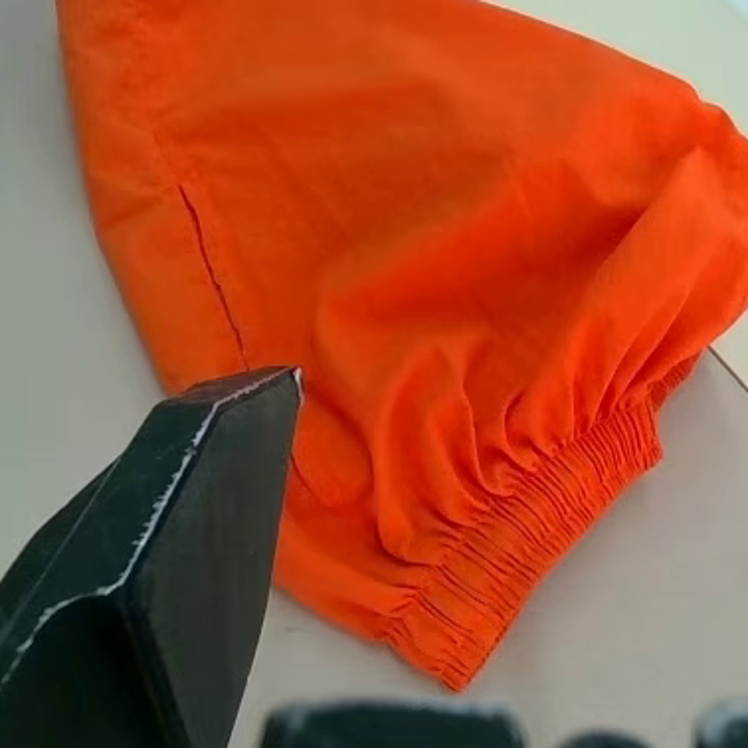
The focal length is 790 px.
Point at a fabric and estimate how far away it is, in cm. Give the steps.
Position in the image: (396, 188)
Endpoints: (73, 107), (656, 435)
Size in the image = √((656 - 73)² + (435 - 107)²) = 669 px
Real size ≈ 23.9 cm
Distance from the camera = focal length · real size / size in the image = 790 · 23.9 / 669 = 28.2 cm
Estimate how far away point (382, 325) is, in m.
0.253
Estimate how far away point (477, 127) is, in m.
0.250
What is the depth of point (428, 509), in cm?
22.8
